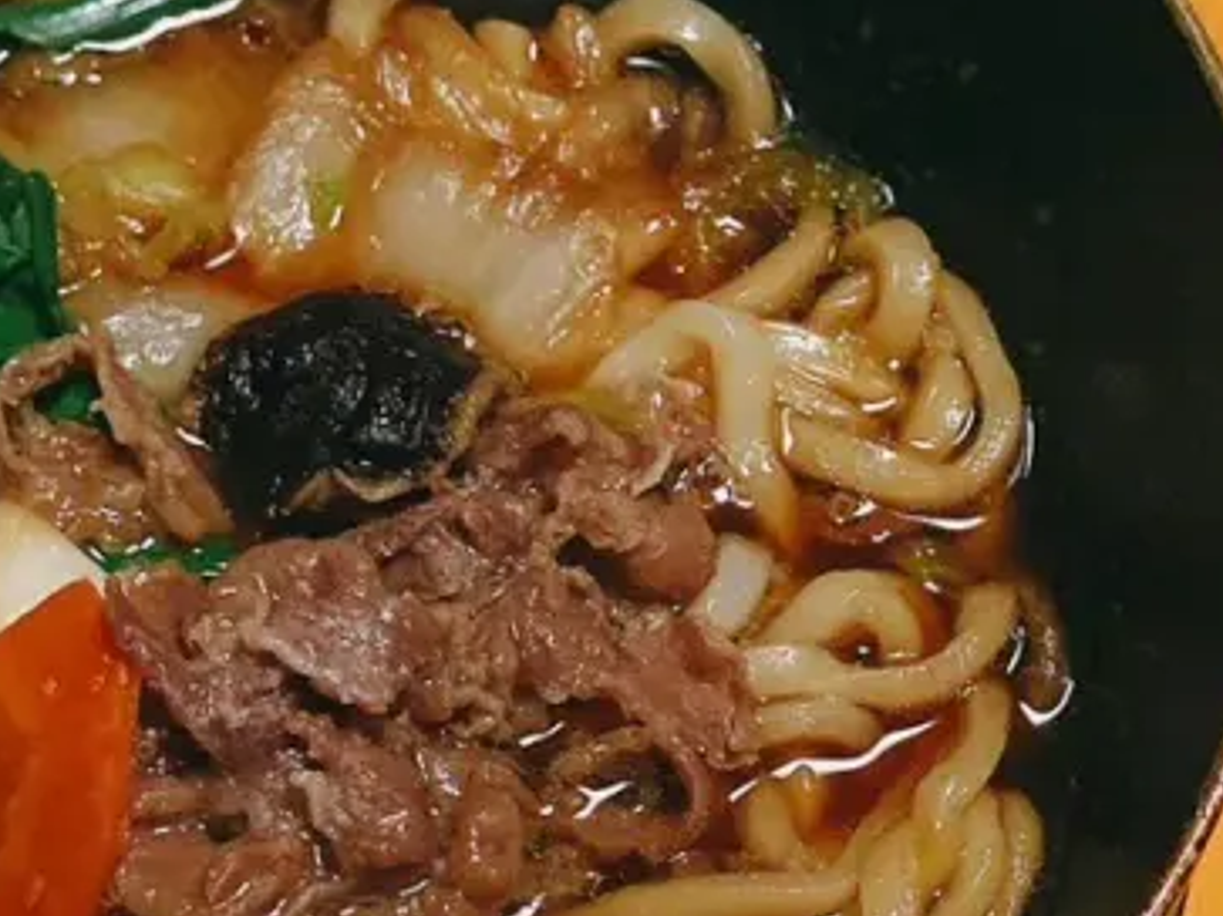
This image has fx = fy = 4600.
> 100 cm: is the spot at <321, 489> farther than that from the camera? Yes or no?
No.
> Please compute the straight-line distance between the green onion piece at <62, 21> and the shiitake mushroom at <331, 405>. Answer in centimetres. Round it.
6 cm.
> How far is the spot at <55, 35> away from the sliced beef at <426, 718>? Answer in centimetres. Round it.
10 cm.
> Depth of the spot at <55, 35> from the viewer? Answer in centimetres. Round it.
50 cm.
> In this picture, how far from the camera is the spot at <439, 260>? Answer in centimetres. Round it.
49 cm.
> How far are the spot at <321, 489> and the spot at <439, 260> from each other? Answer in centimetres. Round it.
4 cm.
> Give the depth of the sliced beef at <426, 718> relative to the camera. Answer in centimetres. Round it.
45 cm.
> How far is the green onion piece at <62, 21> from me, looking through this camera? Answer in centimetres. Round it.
50 cm.
